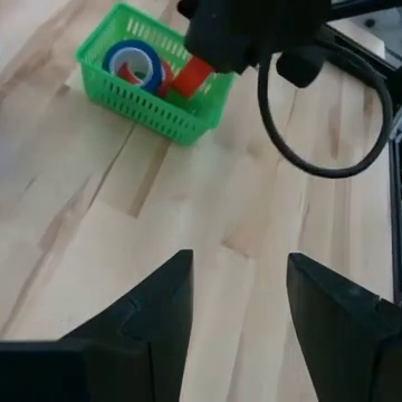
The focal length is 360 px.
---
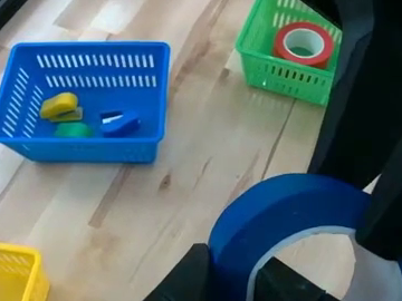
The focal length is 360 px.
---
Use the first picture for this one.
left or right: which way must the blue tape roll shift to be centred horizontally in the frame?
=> right
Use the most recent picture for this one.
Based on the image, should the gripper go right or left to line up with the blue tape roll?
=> right
